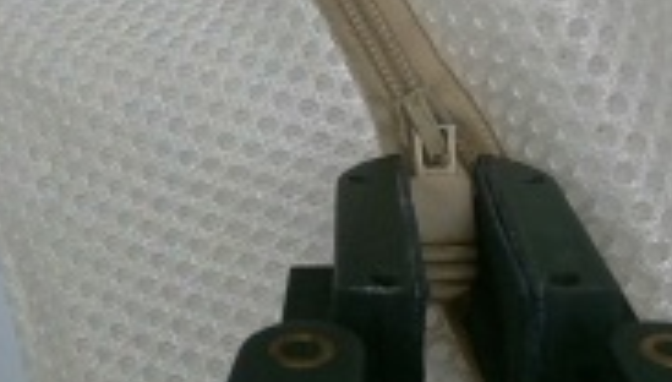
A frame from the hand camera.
Operator: distance from camera to the spot at pixel (277,20)? Report lengths in millimetres. No need to be exact. Return JSON.
Robot: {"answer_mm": 118}
Operator: How far is the spot at pixel (589,222) from where the picture was taken? Report lengths in millimetres. No need to be exact. Return JSON.
Robot: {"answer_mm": 106}
Operator: Where along the depth axis is the spot at pixel (482,343), counting from the camera? Report lengths in millimetres. No need to be exact. Return JSON.
Robot: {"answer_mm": 87}
Operator: Tell me the distance from the viewpoint to the spot at pixel (317,89). Report lengths in millimetres. No need to be exact. Return JSON.
Robot: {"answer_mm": 100}
